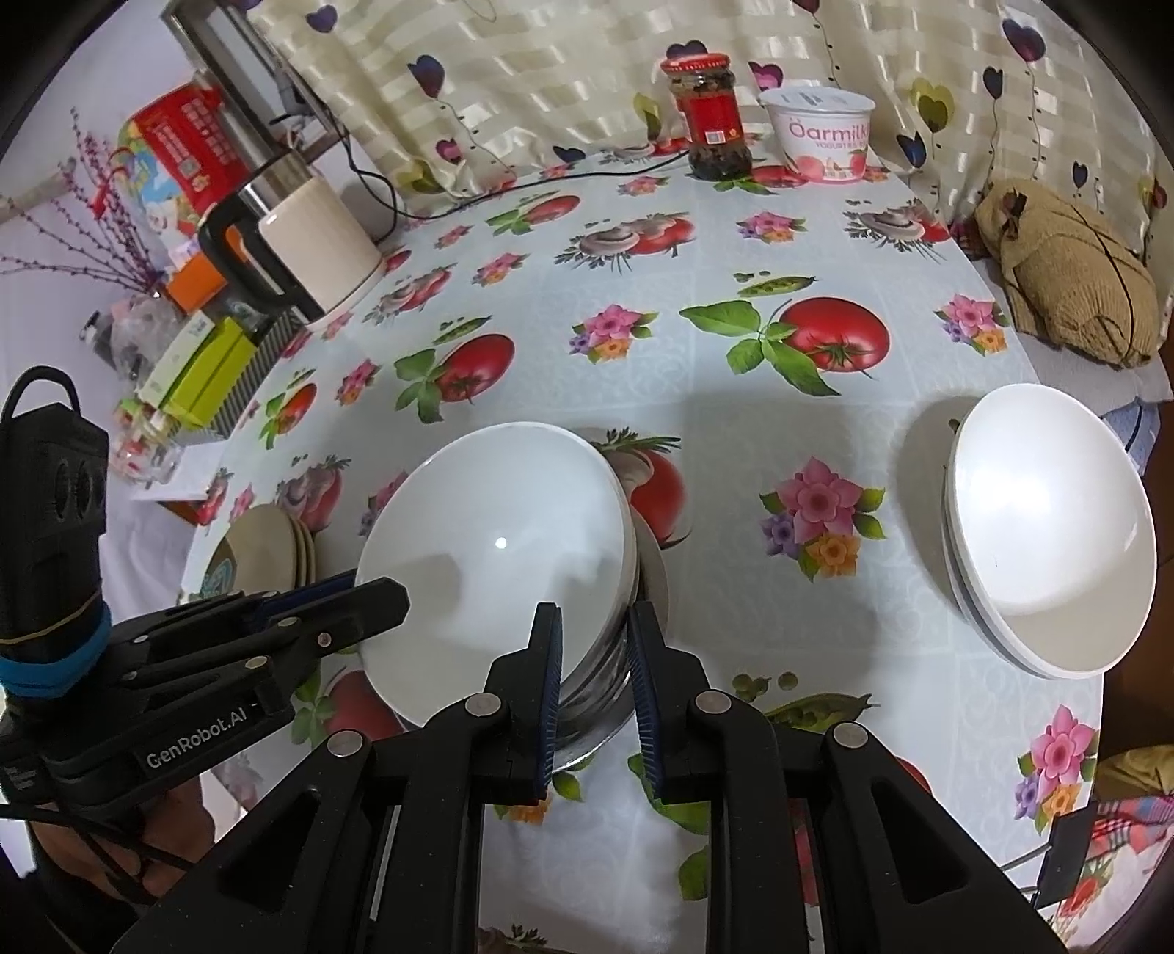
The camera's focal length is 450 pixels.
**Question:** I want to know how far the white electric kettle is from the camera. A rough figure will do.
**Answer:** roughly 410 millimeters

